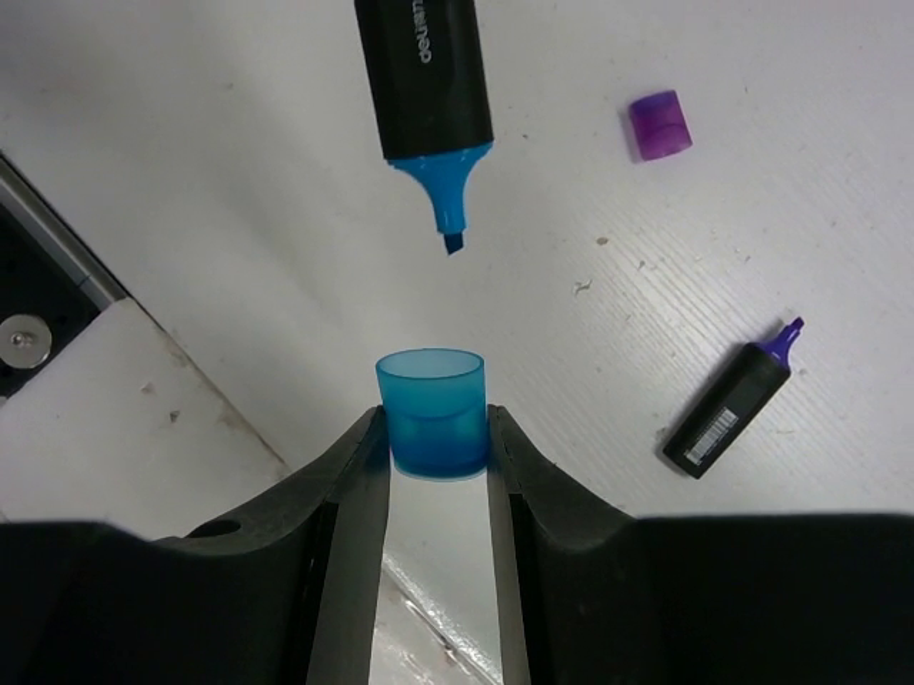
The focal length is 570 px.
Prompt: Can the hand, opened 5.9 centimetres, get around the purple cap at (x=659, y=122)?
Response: Yes

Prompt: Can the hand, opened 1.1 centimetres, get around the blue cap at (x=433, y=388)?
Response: No

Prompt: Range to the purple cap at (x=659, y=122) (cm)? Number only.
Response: 29.1

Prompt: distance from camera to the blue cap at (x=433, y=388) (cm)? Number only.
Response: 13.3

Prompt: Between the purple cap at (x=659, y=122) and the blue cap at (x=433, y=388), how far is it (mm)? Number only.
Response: 230

